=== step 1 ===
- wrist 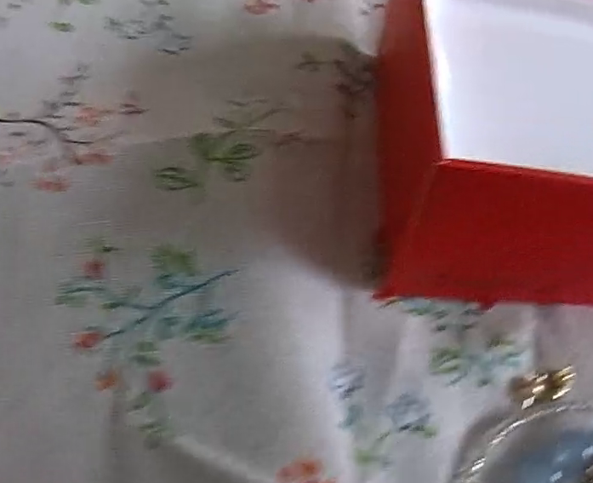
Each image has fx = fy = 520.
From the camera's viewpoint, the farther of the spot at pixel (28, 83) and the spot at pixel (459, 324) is the spot at pixel (28, 83).
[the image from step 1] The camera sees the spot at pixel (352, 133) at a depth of 18.5 cm.
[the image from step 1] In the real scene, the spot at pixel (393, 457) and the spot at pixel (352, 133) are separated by 9.5 cm, point to point.
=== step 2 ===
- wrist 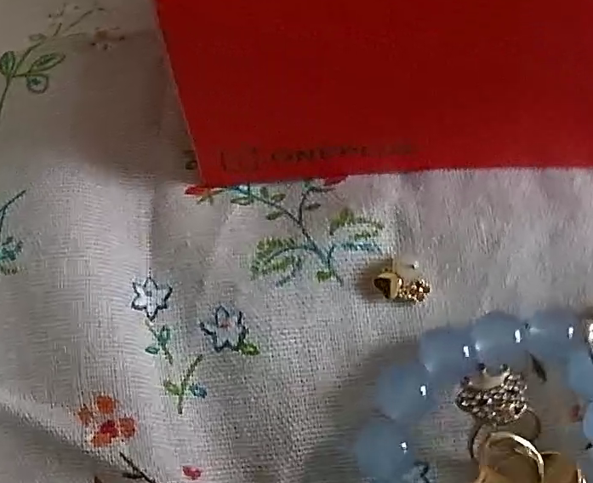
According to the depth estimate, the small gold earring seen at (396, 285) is 12.6 cm from the camera.
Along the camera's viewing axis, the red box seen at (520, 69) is 10.6 cm out.
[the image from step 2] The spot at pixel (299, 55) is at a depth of 10.3 cm.
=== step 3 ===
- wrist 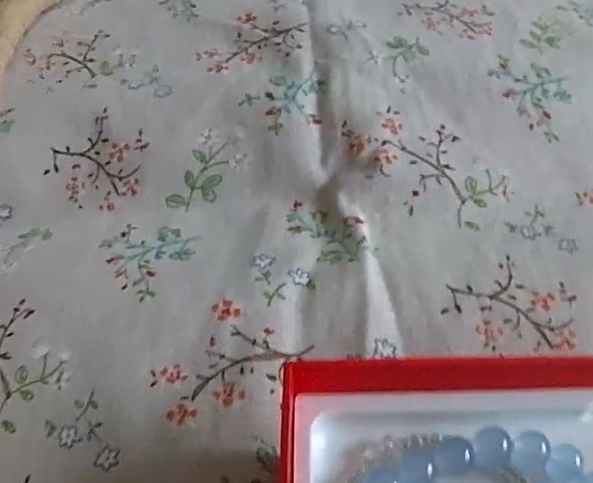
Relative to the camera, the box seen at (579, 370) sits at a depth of 16.3 cm.
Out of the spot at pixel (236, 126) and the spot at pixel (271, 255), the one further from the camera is the spot at pixel (236, 126).
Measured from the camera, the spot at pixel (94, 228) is 29.1 cm away.
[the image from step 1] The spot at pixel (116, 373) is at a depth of 14.6 cm.
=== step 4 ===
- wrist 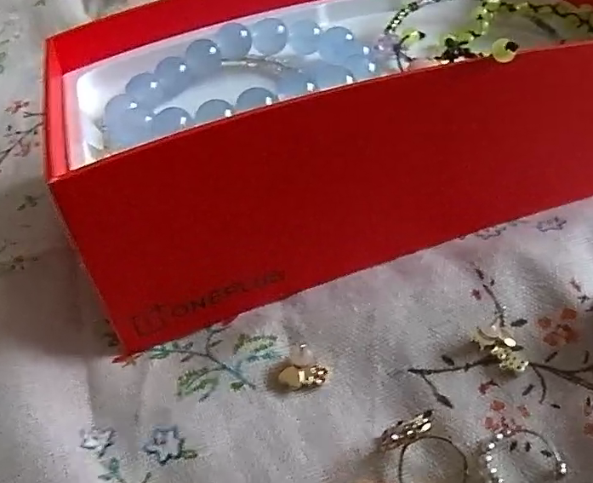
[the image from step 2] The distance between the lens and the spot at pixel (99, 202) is 13.2 cm.
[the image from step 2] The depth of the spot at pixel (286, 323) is 12.3 cm.
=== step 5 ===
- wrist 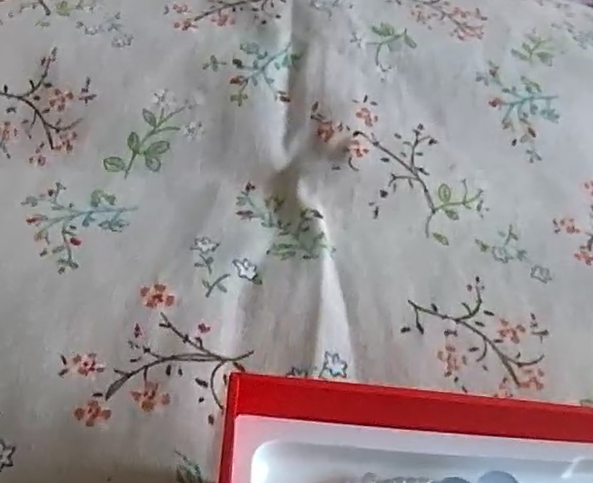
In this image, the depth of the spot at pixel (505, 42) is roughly 32.1 cm.
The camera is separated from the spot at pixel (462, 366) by 20.5 cm.
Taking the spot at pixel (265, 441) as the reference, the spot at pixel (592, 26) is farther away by 23.6 cm.
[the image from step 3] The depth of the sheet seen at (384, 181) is 28.4 cm.
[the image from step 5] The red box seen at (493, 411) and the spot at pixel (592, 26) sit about 33.7 cm from each other.
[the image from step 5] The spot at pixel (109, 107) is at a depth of 26.5 cm.
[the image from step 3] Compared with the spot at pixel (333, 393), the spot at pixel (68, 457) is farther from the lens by 3.2 cm.
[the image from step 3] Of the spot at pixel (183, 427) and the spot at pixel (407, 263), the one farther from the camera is the spot at pixel (407, 263).
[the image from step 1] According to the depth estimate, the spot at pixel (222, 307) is 15.3 cm from the camera.
